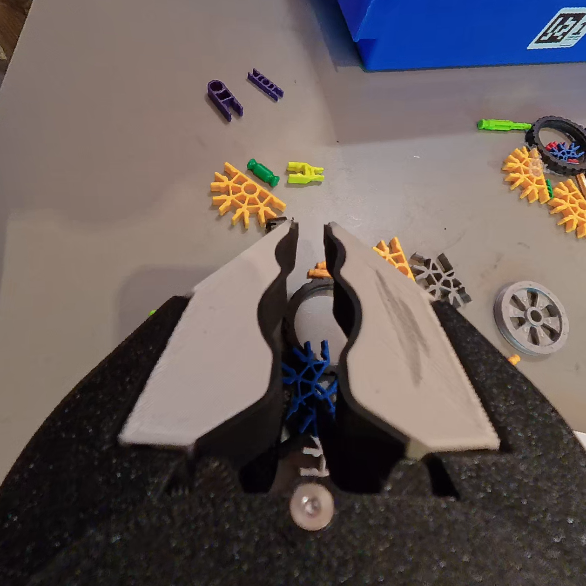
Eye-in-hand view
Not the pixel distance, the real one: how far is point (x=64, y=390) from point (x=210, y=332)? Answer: I'd say 101 millimeters.
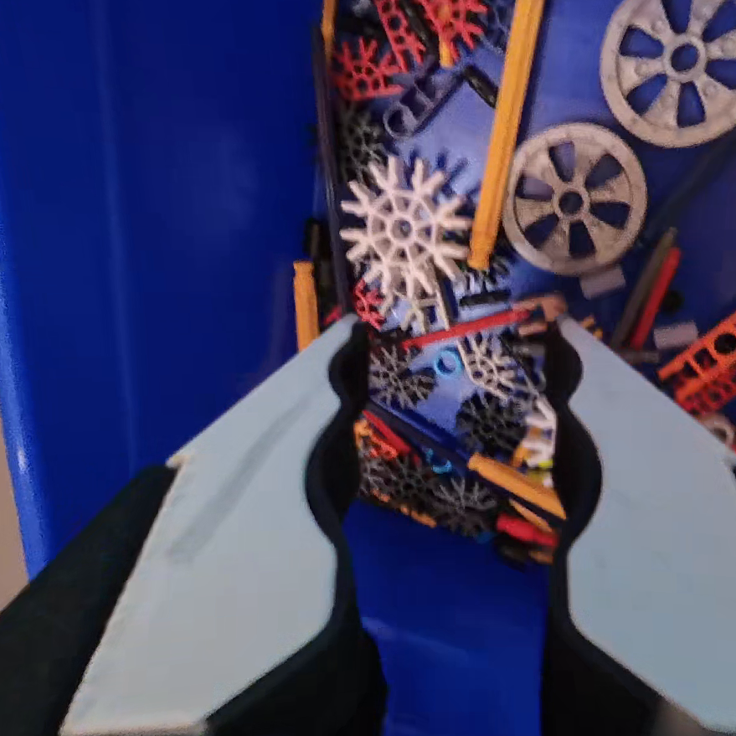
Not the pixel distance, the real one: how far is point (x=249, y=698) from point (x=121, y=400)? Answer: I'd say 105 millimeters.
